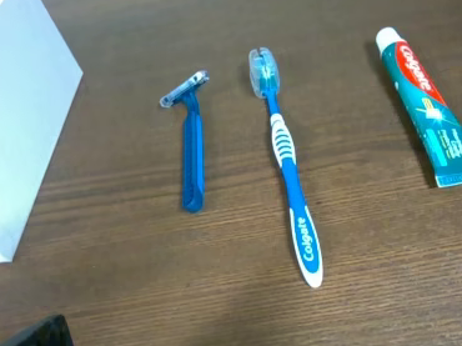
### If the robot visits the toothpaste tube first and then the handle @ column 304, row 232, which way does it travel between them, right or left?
left

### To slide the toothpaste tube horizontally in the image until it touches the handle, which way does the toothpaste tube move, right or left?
left

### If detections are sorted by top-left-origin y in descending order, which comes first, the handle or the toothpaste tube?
the handle

